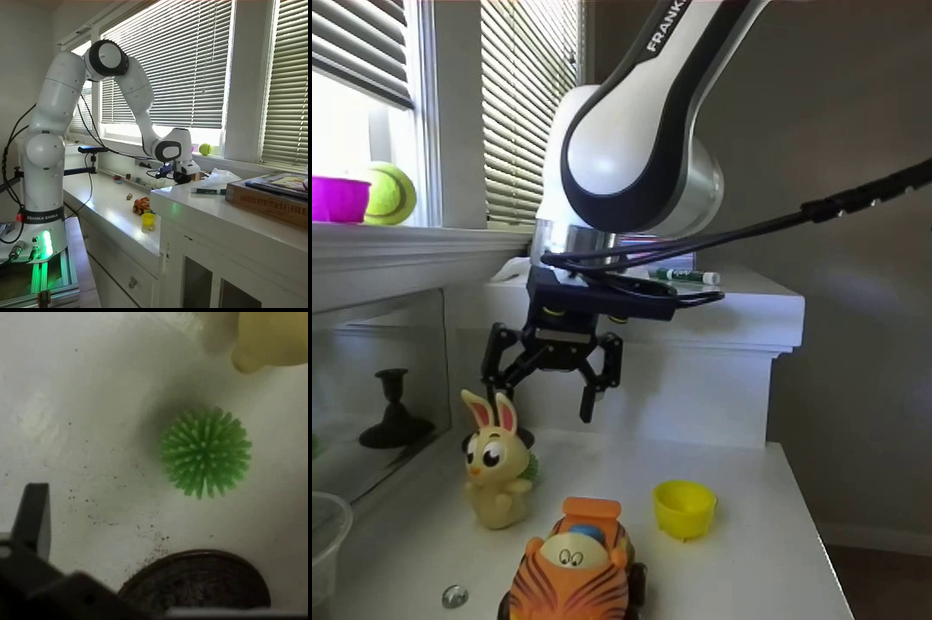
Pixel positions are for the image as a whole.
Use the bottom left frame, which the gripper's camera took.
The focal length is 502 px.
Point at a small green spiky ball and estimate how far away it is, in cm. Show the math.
Pixel: (206, 452)
Opposite edges: (161, 458), (251, 446)
Span in the image = sqrt((251 - 161)**2 + (458 - 446)**2) = 91 px
Physical span ~ 3.8 cm
Distance from the camera = focal length * physical span / span in the image = 502 * 3.8 / 91 = 21.0 cm
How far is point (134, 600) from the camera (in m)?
0.263
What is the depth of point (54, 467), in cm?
23.2
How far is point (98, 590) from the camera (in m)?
0.094
